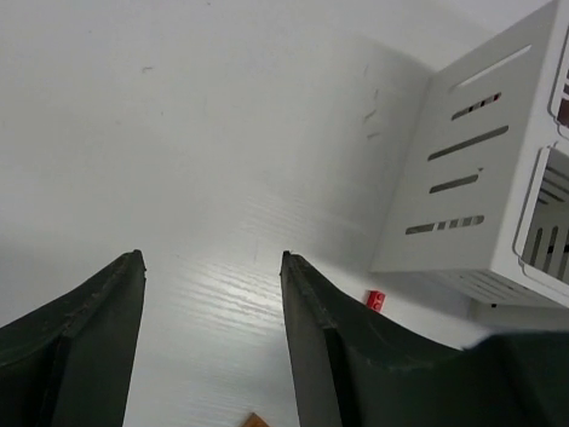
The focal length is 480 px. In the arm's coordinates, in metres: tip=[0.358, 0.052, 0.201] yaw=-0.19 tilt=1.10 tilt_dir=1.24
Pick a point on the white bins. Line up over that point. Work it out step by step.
White bins: at (471, 167)
Spot straight below the gripper: (150, 287)
Offset right in the image ≈ 0.198 m
Offset up in the image ≈ 0.074 m
Image right, in the arm's axes = (cos(yaw), sin(yaw)) = (cos(-0.19), sin(-0.19)) = (0.982, -0.189)
Image up, in the arm's axes = (-sin(yaw), cos(yaw)) = (0.189, 0.982)
Move = offset right × image right + offset up × image up = 0.198 × (0.982, -0.189) + 0.074 × (0.189, 0.982) = (0.208, 0.035) m
Goal = tip + move = (0.358, 0.052) + (0.208, 0.035) = (0.566, 0.087) m
Distance to move = √(0.208² + 0.035²) = 0.211 m
Already lined up (within 0.02 m)? 0.211 ≥ 0.02, so no
